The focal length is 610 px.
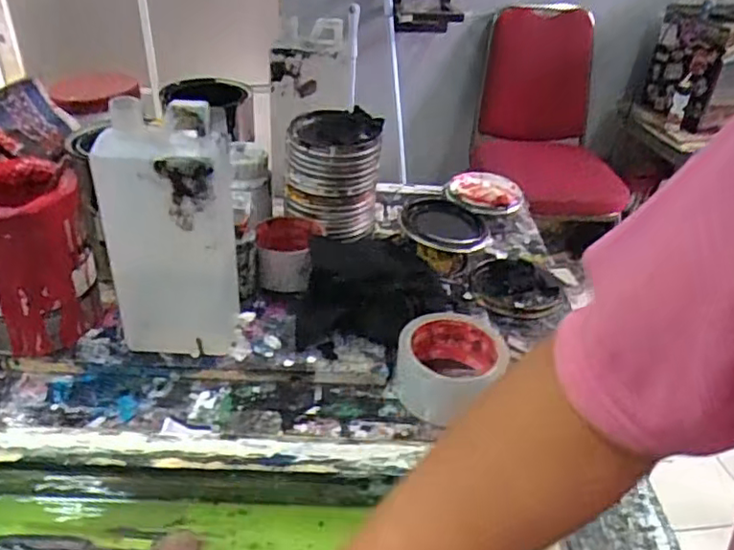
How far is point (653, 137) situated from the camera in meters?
2.02

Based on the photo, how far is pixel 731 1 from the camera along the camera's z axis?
1.78m

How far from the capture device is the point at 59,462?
1.385 ft

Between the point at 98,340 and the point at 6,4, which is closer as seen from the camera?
the point at 98,340

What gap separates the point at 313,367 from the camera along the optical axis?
1.811ft

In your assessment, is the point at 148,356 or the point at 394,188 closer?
the point at 148,356

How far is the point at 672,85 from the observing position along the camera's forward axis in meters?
1.93

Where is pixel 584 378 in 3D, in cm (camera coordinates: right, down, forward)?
(11.1, 5.2, 32.0)

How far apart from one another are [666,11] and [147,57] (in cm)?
161.5

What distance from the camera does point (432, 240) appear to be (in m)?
0.68

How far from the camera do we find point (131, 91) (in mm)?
715

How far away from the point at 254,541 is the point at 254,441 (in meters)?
0.07

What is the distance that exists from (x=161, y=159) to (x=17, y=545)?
282 mm

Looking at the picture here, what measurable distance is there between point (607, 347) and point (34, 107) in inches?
22.68

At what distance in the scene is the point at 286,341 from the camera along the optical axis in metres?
0.57

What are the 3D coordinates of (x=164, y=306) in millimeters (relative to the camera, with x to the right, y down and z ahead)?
(-176, 27, 527)

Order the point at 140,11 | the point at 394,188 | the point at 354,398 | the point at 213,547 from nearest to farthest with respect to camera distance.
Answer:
1. the point at 213,547
2. the point at 354,398
3. the point at 394,188
4. the point at 140,11

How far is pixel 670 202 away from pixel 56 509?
1.443 feet

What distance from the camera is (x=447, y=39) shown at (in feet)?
6.05

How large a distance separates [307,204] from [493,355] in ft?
0.84

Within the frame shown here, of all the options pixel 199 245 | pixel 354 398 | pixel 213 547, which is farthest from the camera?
pixel 354 398

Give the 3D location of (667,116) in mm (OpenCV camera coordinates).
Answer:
(940, -498, 1953)
